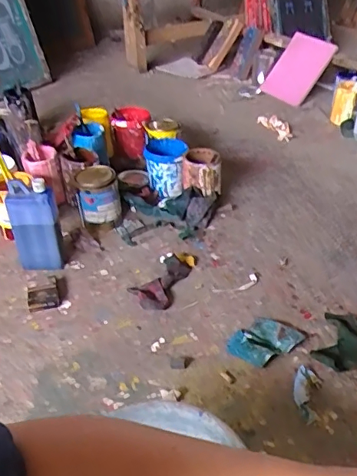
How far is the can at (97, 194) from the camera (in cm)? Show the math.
Endpoints: (98, 164), (99, 225)
Real size ≈ 15.5 cm
Apparent size = √((99 − 98)² + (225 − 164)²) = 61 px
Focal length ≈ 490 px
Distance from the camera = focal length × real size / apparent size = 490 × 15.5 / 61 = 124.5 cm
